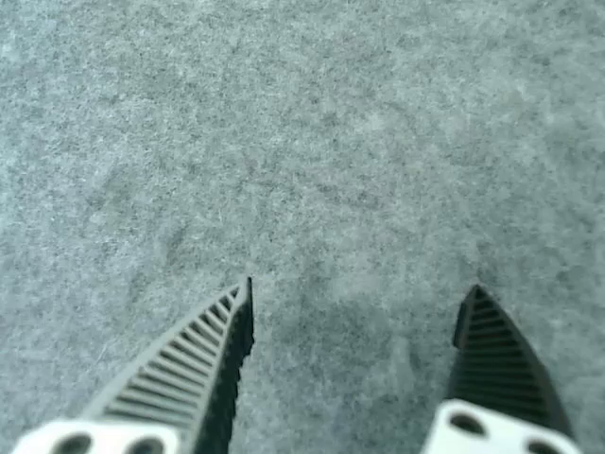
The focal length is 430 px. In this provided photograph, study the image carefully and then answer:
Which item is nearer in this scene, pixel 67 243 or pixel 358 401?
pixel 358 401

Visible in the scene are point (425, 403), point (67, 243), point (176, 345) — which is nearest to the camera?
point (176, 345)

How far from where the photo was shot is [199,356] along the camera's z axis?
0.308 feet

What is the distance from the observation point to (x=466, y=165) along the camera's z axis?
160mm

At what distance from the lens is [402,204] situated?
0.16 meters

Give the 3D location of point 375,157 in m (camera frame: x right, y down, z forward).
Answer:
(0.028, -0.027, 0.163)

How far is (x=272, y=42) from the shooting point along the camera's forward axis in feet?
0.59

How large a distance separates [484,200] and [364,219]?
4.4 centimetres

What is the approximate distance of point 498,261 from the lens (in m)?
0.15

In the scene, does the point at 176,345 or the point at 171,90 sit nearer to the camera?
the point at 176,345

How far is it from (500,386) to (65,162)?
0.17 m

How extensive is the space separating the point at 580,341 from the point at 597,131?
79 millimetres

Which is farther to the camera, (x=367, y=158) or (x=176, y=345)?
(x=367, y=158)

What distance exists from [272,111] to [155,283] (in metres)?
0.08

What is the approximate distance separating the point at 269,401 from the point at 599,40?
0.19 m

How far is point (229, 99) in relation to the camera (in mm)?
172

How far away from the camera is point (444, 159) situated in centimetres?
16.1

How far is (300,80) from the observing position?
17.3 cm

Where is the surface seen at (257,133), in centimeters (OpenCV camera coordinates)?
(-1.7, -3.7, 16.7)

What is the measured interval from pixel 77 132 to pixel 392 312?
141mm

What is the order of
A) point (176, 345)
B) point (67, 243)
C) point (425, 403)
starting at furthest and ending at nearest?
1. point (67, 243)
2. point (425, 403)
3. point (176, 345)

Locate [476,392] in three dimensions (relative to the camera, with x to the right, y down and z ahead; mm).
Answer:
(38, 36, 93)

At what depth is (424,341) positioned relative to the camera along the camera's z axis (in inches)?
5.59
